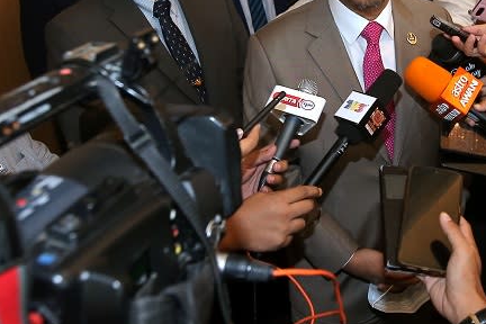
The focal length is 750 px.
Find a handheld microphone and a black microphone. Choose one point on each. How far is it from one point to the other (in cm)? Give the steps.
Handheld microphone: at (459, 101), depth ≈ 105.9 cm
Black microphone: at (359, 119), depth ≈ 102.7 cm
Gap in the image plane ≈ 14.4 cm
Depth gap = 105.9 - 102.7 = 3.2 cm
Total distance = √(gap in the image plane² + depth gap²) = √(14.4² + 3.2²) = 14.8 cm
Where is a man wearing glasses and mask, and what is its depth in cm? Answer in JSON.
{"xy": [150, 0], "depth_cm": 152.7}
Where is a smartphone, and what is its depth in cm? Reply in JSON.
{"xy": [425, 222], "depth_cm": 96.5}
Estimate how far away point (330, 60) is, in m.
1.202
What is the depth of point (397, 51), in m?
1.251
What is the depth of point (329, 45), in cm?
120.7
